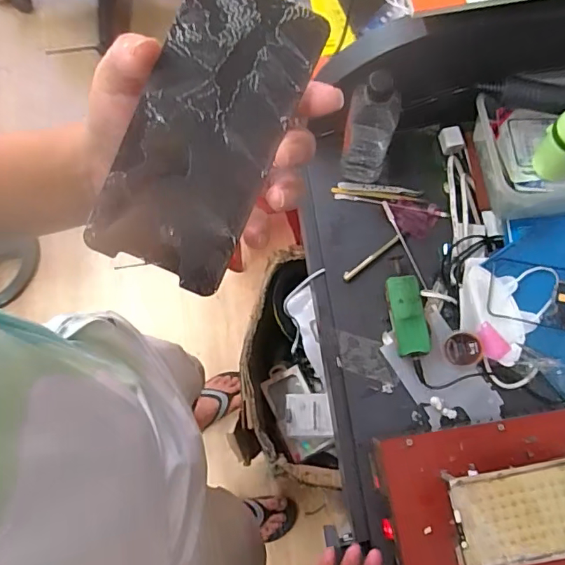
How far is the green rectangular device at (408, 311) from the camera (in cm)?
61.9
